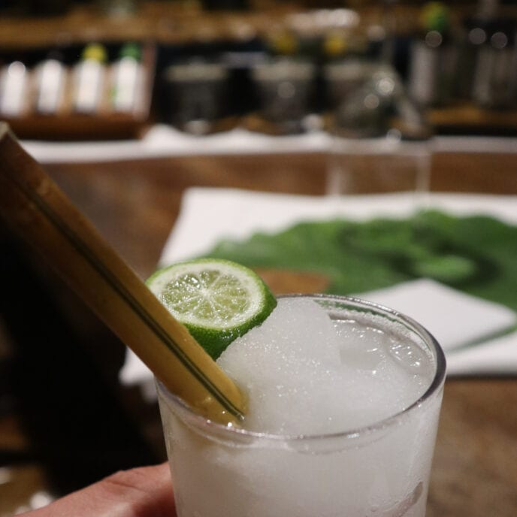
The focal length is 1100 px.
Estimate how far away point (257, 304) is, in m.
0.313
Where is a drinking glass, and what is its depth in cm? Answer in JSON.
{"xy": [300, 473], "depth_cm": 27.9}
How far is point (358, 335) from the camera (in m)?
0.327
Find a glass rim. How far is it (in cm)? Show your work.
Location: (329, 435)
Endpoints: (198, 426), (440, 346)
Span in pixels = √((440 − 198)² + (426 − 346)²) = 255 px
Physical span ≈ 6.7 cm
Distance = focal length × physical span / span in pixels = 1100 × 6.7 / 255 = 28.9 cm
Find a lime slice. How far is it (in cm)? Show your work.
Location: (214, 299)
Endpoints: (148, 281), (267, 315)
Span in pixels = √((267 − 148)² + (315 − 281)²) = 124 px
Physical span ≈ 3.6 cm
Distance = focal length × physical span / span in pixels = 1100 × 3.6 / 124 = 31.9 cm
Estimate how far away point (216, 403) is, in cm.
29.2
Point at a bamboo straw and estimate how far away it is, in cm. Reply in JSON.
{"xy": [96, 271], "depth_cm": 27.2}
